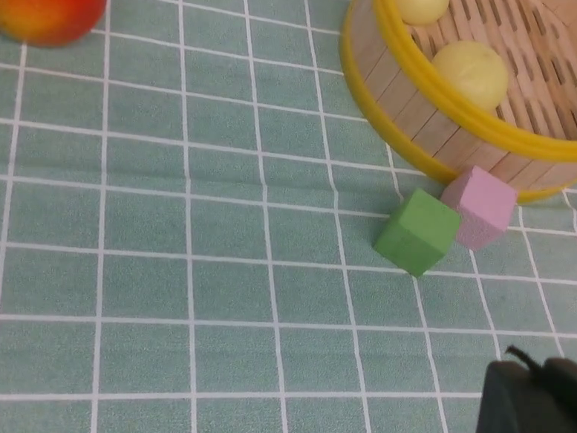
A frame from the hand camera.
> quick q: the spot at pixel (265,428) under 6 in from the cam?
nope
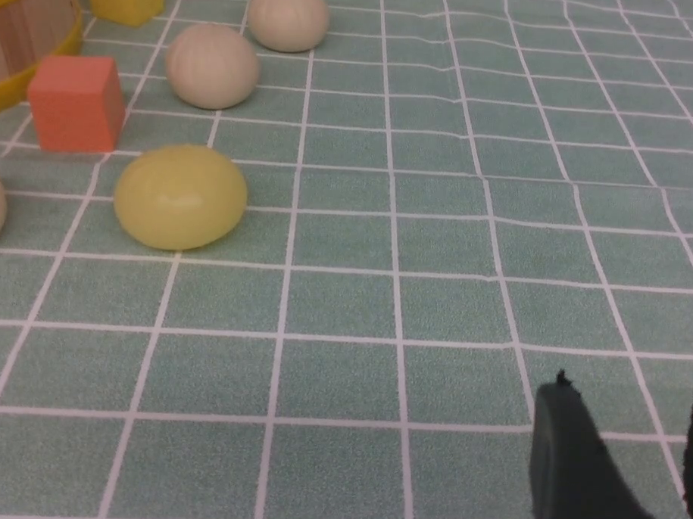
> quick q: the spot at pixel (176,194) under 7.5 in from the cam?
nope
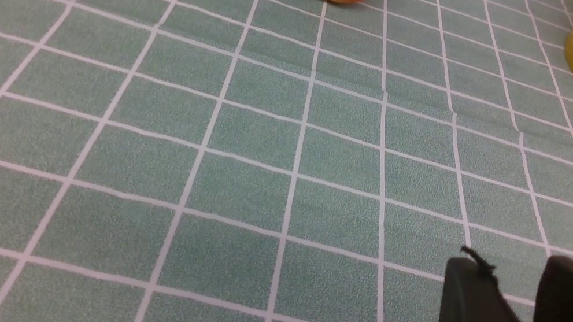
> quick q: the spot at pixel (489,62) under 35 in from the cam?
yep
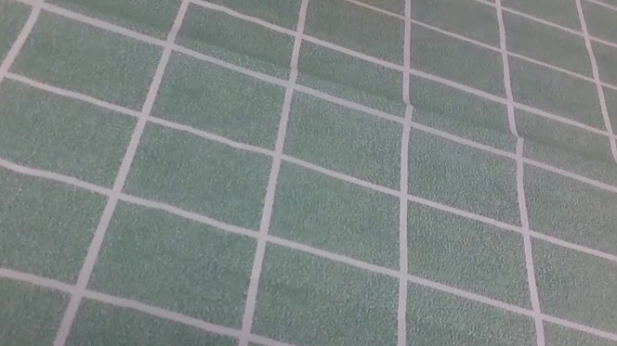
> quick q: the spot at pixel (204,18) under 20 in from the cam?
yep
